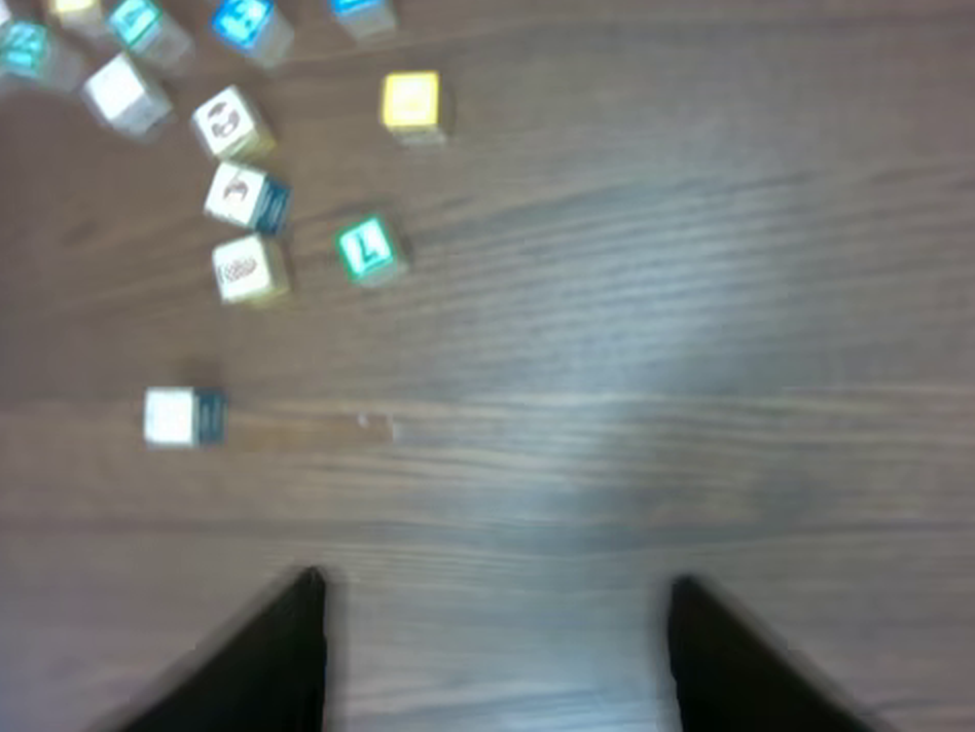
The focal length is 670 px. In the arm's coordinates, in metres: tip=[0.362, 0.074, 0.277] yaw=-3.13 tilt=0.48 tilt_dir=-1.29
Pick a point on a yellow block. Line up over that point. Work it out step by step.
Yellow block: pixel (412, 99)
Spot straight below the gripper: (590, 439)
Error right in the picture ≈ -0.100 m
Error up in the picture ≈ 0.191 m
Picture right, in the arm's axes = (cos(yaw), sin(yaw)) = (cos(-3.13), sin(-3.13)) = (-1.000, -0.012)
Picture up, in the arm's axes = (-sin(yaw), cos(yaw)) = (0.012, -1.000)
Move = error right × picture right + error up × picture up = -0.100 × (-1.000, -0.012) + 0.191 × (0.012, -1.000) = (0.102, -0.190) m
New position = tip + move = (0.362, 0.074) + (0.102, -0.190) = (0.464, -0.116) m
Distance to move = √(0.102² + (-0.190)²) = 0.216 m
Lined up before moving (within 0.02 m)? 0.216 ≥ 0.02, so no
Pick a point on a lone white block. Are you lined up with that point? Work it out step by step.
Lone white block: pixel (177, 416)
Spot straight below the gripper: (590, 439)
Error right in the picture ≈ -0.241 m
Error up in the picture ≈ 0.010 m
Picture right, in the arm's axes = (cos(yaw), sin(yaw)) = (cos(-3.13), sin(-3.13)) = (-1.000, -0.012)
Picture up, in the arm's axes = (-sin(yaw), cos(yaw)) = (0.012, -1.000)
Move = error right × picture right + error up × picture up = -0.241 × (-1.000, -0.012) + 0.010 × (0.012, -1.000) = (0.241, -0.007) m
New position = tip + move = (0.362, 0.074) + (0.241, -0.007) = (0.603, 0.067) m
Distance to move = √(0.241² + (-0.007)²) = 0.241 m
Lined up (within 0.02 m)? 0.241 ≥ 0.02, so no
